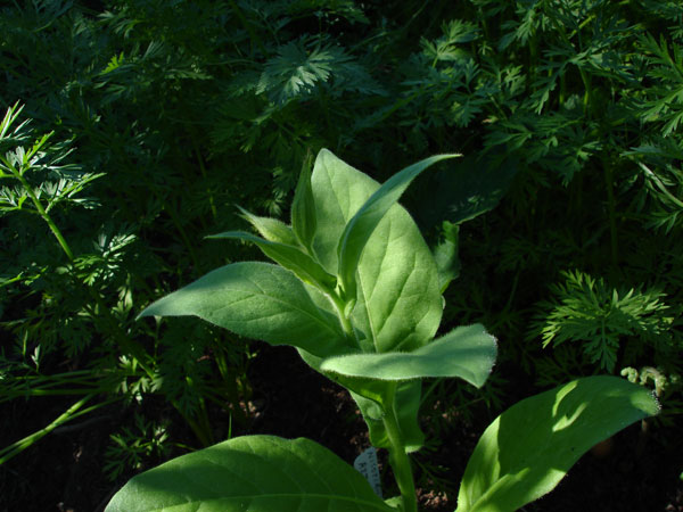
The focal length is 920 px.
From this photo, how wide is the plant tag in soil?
1.6 centimeters
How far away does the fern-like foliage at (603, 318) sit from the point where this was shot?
75.5 centimeters
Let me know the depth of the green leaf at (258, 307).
60.6 centimeters
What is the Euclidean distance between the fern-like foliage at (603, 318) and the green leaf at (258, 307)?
30.8 centimeters
